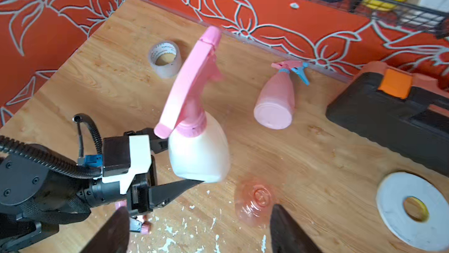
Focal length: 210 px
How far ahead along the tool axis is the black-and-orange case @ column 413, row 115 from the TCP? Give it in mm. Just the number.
227
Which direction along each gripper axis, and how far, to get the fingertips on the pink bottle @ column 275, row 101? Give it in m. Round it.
0.16 to the right / 0.12 down / 0.33 forward
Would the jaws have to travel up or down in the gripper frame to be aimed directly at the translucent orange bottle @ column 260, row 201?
down
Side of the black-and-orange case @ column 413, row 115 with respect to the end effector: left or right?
right
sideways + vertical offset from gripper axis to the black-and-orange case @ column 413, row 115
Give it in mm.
337 to the right / 85 down
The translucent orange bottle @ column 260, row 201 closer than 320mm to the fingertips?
No.
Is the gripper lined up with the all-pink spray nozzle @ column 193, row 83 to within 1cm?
No.
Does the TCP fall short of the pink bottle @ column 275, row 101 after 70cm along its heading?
No.
